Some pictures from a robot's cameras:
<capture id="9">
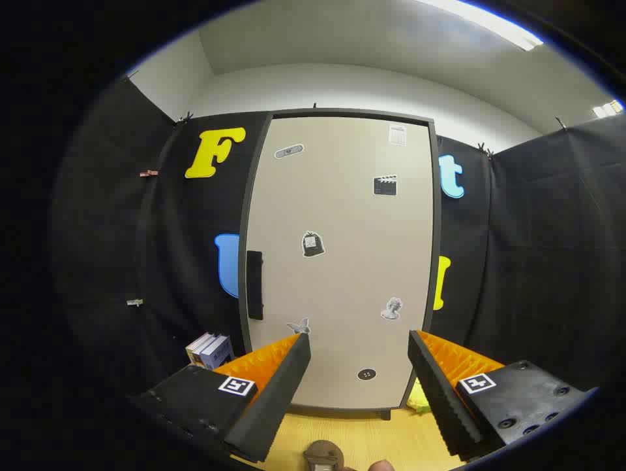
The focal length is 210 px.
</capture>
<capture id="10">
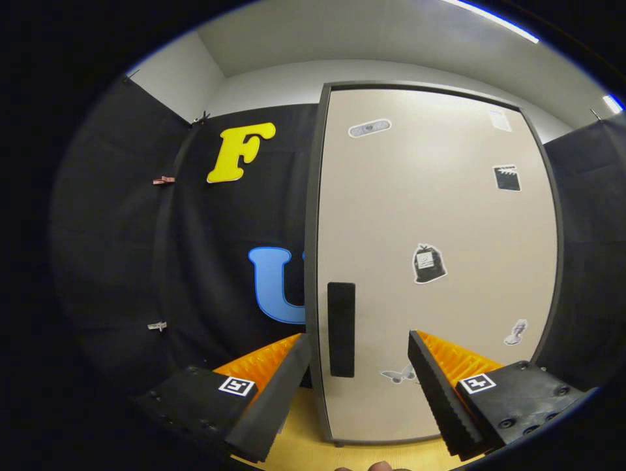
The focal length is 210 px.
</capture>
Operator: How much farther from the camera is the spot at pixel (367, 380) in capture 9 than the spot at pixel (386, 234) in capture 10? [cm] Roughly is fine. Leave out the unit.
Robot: 8
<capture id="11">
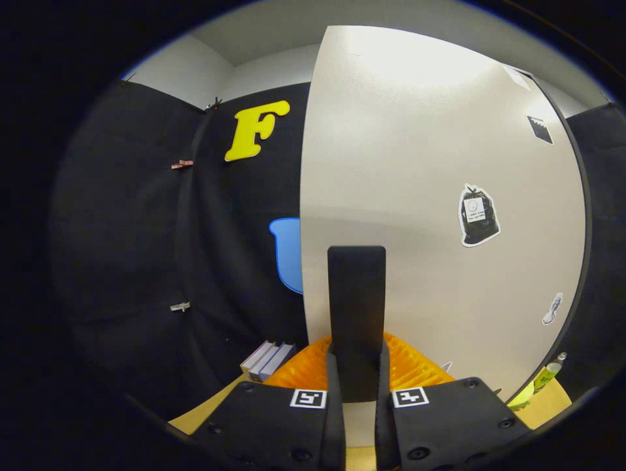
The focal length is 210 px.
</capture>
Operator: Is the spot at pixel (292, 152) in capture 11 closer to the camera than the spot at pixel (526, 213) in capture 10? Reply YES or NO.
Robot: NO.
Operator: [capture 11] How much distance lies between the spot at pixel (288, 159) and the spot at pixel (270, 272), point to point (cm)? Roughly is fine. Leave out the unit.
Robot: 48
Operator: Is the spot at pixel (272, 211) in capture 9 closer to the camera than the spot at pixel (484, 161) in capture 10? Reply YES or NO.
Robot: NO.
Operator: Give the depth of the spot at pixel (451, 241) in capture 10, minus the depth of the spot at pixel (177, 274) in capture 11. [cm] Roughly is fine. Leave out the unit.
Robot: -58
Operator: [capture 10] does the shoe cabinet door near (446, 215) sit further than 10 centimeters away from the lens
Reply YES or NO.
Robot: YES.
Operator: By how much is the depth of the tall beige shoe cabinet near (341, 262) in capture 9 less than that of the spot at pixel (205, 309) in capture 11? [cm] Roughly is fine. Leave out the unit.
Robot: 46
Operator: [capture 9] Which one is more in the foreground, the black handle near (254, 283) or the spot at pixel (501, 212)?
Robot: black handle near (254, 283)
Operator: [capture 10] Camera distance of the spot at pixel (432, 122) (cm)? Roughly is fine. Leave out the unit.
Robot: 25
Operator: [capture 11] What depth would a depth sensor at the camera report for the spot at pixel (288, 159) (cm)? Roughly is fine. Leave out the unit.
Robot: 76
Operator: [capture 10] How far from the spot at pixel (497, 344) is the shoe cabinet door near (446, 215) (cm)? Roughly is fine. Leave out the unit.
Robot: 24
